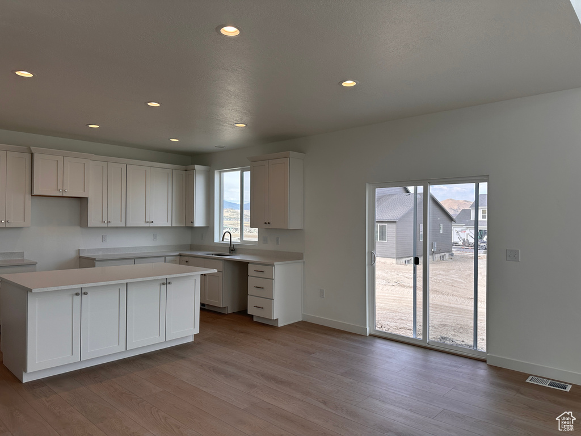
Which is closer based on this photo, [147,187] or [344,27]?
[344,27]

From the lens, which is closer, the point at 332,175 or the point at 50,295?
the point at 50,295

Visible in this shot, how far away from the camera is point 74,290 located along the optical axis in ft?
11.0

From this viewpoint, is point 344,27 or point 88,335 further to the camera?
point 88,335

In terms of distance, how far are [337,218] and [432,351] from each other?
75.1 inches

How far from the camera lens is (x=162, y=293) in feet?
13.1

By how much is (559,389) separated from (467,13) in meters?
3.01

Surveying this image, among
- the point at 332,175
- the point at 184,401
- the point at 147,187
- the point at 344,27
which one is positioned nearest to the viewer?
the point at 344,27

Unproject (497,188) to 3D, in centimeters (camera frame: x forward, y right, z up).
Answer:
(377, 201, 29)

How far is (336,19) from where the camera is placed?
2225 millimetres

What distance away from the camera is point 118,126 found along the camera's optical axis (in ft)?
16.0

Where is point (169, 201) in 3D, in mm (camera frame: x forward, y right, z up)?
(6602, -2059, 275)

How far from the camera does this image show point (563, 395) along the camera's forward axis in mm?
3092

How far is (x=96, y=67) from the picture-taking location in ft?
9.71

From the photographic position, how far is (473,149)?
3904mm

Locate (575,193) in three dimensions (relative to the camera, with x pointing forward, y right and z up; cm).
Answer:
(334, 245, 21)

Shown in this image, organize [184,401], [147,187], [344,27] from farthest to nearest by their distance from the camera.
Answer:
1. [147,187]
2. [184,401]
3. [344,27]

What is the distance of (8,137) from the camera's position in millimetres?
5172

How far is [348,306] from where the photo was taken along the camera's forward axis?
16.2 ft

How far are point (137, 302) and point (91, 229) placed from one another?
2.75 m

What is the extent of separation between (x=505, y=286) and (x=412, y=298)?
3.28ft

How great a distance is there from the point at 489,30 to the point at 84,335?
153 inches

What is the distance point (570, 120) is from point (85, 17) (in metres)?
3.79
